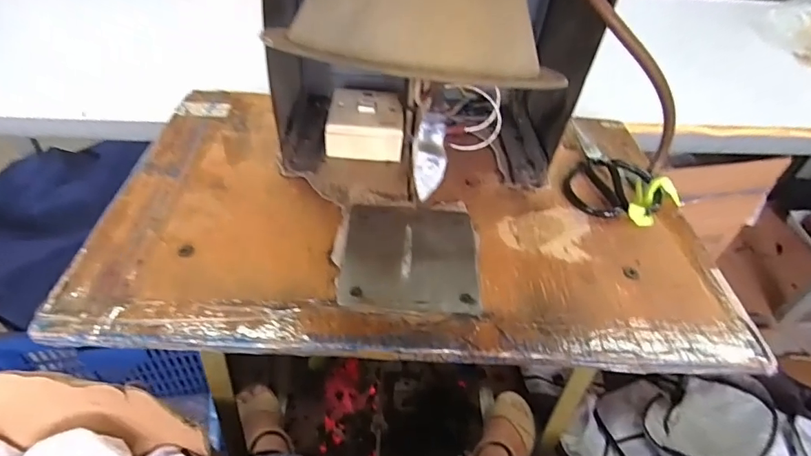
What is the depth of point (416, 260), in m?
0.455
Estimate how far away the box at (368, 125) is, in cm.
56.8
